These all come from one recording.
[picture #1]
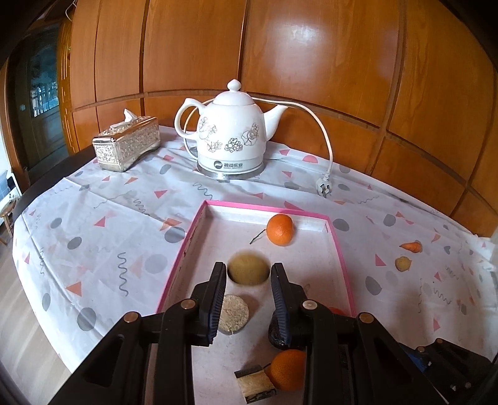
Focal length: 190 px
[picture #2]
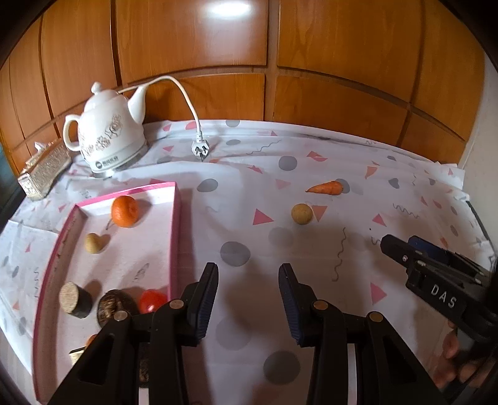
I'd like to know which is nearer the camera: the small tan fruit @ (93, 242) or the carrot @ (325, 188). The small tan fruit
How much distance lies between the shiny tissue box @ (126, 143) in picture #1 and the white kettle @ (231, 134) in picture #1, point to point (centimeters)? 26.4 centimeters
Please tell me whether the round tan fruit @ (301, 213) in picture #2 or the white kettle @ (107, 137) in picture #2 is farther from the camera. The white kettle
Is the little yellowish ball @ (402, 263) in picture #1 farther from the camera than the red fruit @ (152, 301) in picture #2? Yes
